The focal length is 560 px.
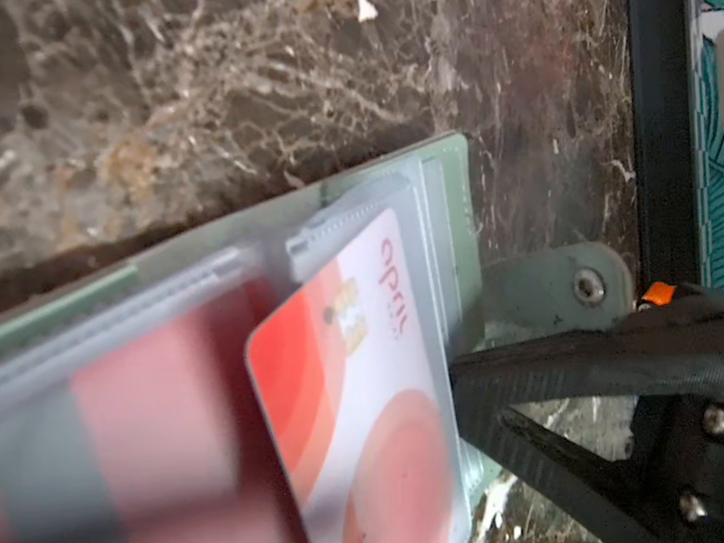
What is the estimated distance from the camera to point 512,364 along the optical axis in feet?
0.470

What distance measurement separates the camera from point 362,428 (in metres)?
0.111

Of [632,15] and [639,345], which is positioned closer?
[639,345]

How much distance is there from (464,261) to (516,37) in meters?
0.111

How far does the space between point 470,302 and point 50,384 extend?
114 millimetres

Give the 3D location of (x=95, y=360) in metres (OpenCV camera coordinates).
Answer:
(-0.035, 0.011, 0.074)

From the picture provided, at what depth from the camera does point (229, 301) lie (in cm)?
8.9

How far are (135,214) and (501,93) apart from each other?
15.9cm

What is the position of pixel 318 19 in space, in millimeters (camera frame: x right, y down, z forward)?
(-9, -52, 125)

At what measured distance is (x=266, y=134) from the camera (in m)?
0.111

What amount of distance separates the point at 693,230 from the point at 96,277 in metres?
0.419

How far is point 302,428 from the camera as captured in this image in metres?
0.095

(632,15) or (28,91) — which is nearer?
(28,91)

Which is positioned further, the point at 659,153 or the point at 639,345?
the point at 659,153

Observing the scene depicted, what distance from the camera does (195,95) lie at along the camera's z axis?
98 millimetres

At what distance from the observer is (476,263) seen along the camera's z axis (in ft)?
0.539

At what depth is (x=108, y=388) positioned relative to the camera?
75mm
